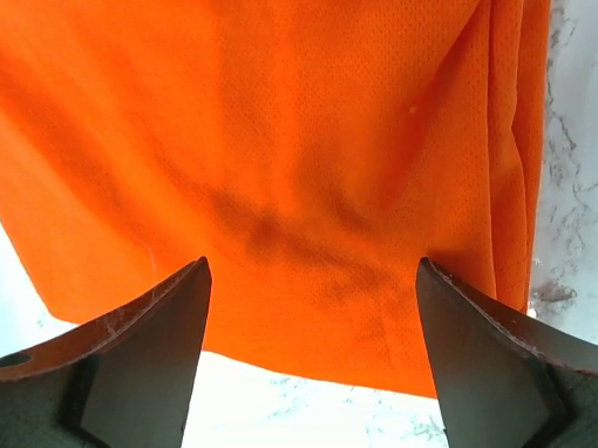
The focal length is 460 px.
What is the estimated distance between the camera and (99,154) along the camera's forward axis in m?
0.181

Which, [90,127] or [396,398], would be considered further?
[396,398]

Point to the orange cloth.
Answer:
(262, 115)

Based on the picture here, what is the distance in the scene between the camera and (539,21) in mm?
119

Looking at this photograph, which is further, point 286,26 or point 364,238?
point 364,238

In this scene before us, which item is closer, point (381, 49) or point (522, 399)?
point (522, 399)

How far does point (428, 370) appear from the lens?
0.160 meters

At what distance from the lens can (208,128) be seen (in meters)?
0.157

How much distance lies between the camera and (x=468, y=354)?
0.098 m

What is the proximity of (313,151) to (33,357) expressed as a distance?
0.093 meters

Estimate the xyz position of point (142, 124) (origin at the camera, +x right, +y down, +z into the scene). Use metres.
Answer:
(-0.057, -0.036, 0.168)

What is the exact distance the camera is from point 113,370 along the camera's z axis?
3.21 inches

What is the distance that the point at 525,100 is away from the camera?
0.407 feet

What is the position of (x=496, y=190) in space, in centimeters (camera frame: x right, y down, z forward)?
(5.7, -1.0, 12.9)

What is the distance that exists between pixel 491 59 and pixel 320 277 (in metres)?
0.088

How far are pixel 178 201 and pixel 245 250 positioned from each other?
31 millimetres

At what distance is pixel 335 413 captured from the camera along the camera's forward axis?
0.228 m

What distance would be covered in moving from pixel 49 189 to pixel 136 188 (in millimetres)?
45
